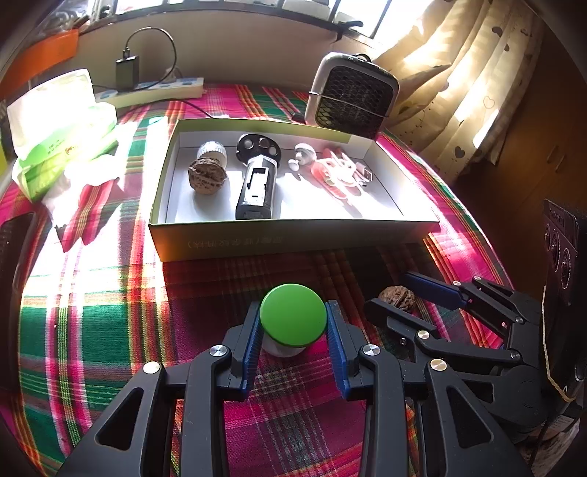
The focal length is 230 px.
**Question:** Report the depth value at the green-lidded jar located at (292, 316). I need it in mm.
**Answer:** 103 millimetres.

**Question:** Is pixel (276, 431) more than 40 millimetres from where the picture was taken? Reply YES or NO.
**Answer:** YES.

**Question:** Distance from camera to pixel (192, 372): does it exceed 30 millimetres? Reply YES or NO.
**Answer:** YES.

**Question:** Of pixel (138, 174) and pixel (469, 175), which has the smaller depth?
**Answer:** Pixel (138, 174).

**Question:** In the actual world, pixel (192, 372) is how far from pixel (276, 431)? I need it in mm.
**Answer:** 67 millimetres.

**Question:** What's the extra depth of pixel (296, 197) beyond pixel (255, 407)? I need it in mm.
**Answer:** 103 millimetres.

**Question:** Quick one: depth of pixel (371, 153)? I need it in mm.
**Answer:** 270 millimetres.

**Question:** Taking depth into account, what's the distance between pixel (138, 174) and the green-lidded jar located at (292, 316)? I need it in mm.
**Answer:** 191 millimetres.

